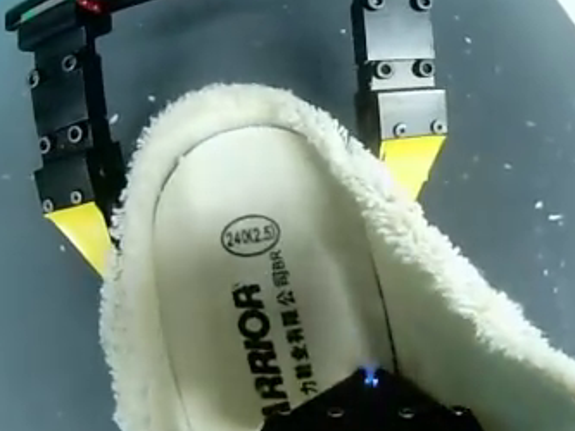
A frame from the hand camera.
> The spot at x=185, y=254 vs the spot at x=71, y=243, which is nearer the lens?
The spot at x=185, y=254
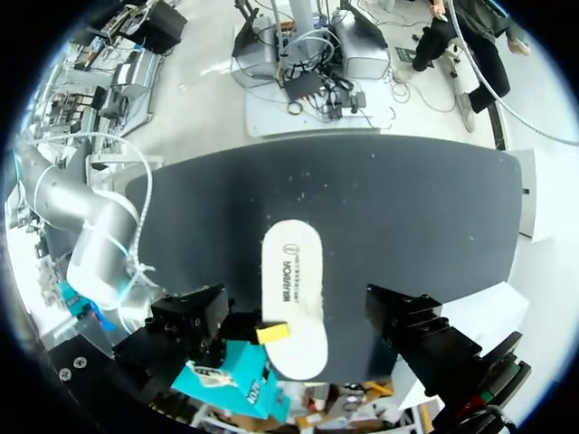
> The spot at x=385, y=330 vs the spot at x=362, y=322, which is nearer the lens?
The spot at x=385, y=330
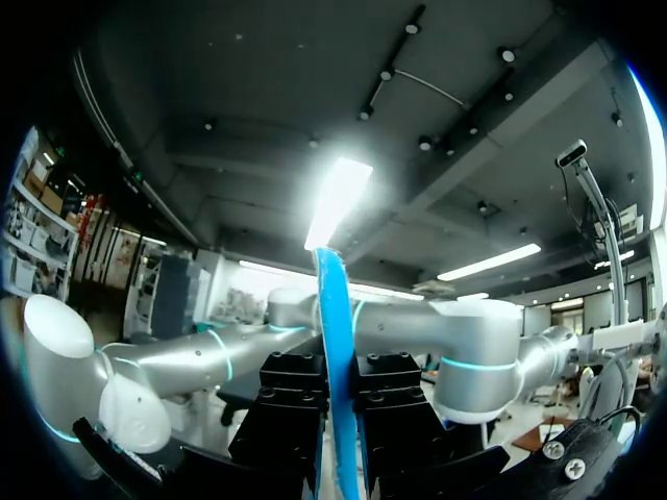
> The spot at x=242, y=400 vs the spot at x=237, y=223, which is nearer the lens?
The spot at x=242, y=400
